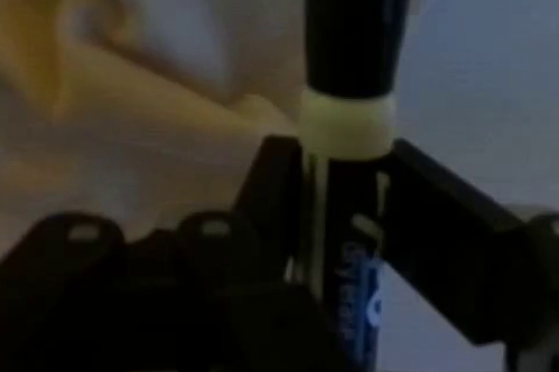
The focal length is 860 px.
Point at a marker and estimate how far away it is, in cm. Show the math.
Pixel: (358, 26)
Edges: (300, 142), (390, 151)
Size in pixels = √((390 - 300)² + (151 - 142)²) = 90 px
Physical size ≈ 1.6 cm
Depth = focal length · physical size / size in pixels = 860 · 1.6 / 90 = 15.3 cm
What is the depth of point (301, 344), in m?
0.09
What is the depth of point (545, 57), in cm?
23.0
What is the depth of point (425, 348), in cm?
26.2
